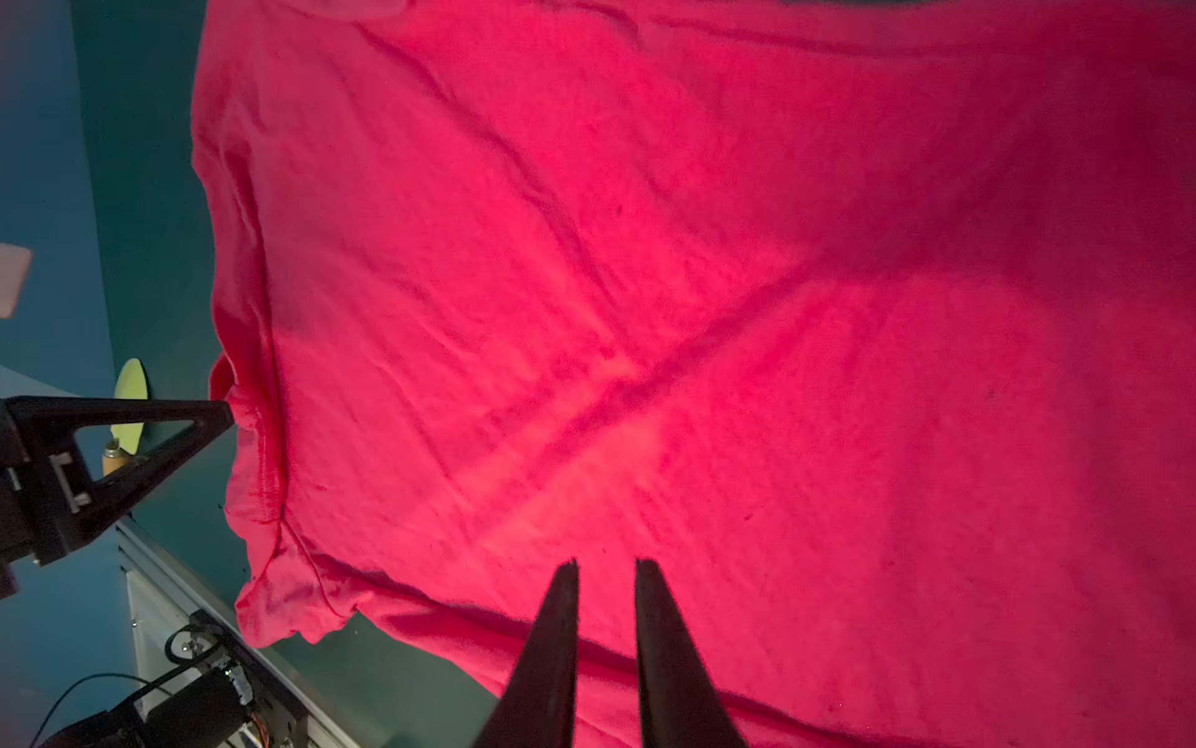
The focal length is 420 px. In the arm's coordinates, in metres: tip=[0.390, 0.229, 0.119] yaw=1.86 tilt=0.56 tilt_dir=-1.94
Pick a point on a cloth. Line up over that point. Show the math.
Cloth: at (724, 289)
Spot straight below the gripper: (696, 448)
Offset right in the image ≈ 0.010 m
Offset up in the image ≈ 0.065 m
Image right, in the arm's axes = (cos(yaw), sin(yaw)) = (cos(1.86), sin(1.86)) = (-0.285, 0.958)
Image up, in the arm's axes = (-sin(yaw), cos(yaw)) = (-0.958, -0.285)
Move = offset right × image right + offset up × image up = 0.010 × (-0.285, 0.958) + 0.065 × (-0.958, -0.285) = (-0.065, -0.009) m
New position = tip + move = (0.390, 0.229) + (-0.065, -0.009) = (0.325, 0.220) m
Length of the move = √((-0.065)² + (-0.009)²) = 0.066 m
Lined up before the move (within 0.02 m)? 0.066 ≥ 0.02, so no
